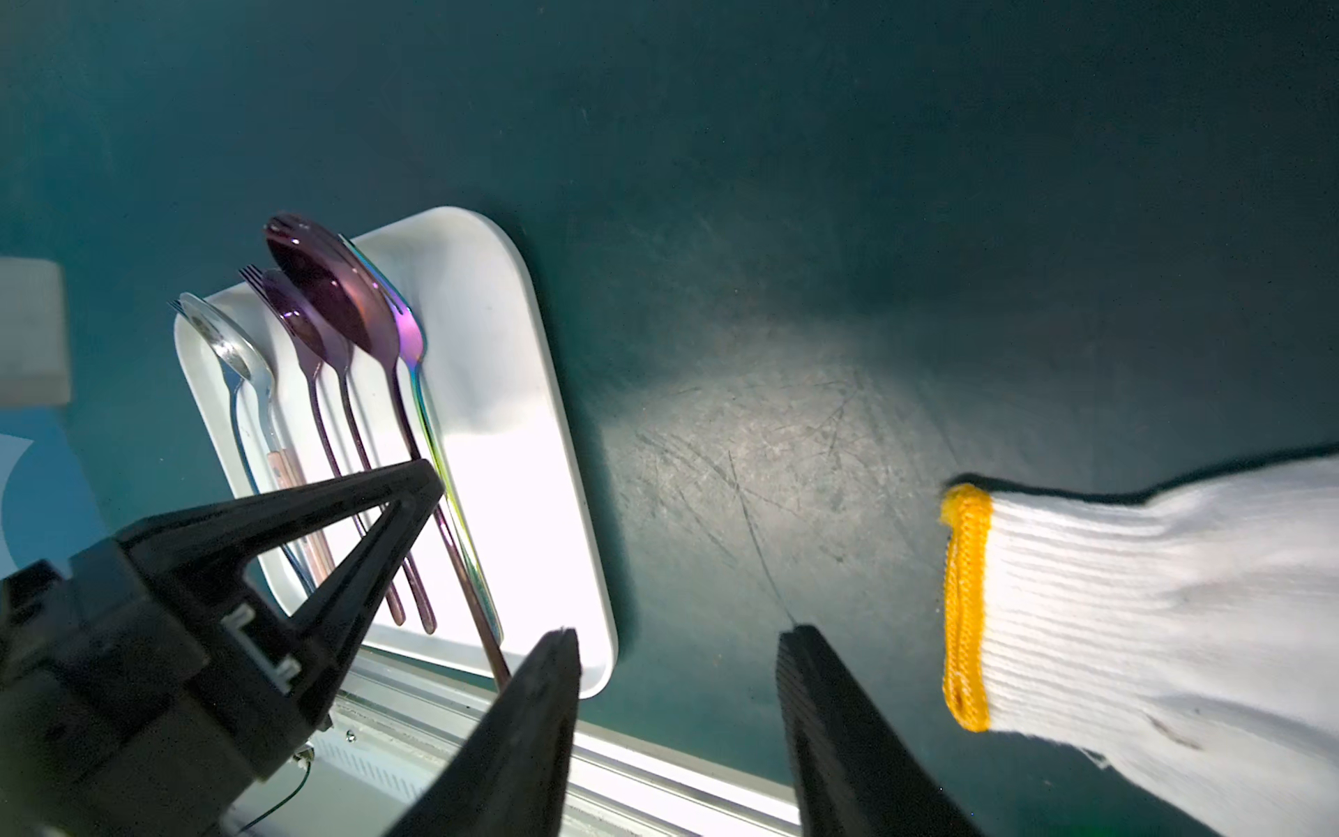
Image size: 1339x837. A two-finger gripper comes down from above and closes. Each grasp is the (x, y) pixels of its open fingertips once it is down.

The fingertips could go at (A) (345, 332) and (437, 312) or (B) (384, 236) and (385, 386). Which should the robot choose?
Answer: A

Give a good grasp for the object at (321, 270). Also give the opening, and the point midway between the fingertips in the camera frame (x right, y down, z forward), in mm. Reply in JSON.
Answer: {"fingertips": [[329, 336], [401, 198]], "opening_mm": 84, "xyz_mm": [-136, -56, 211]}

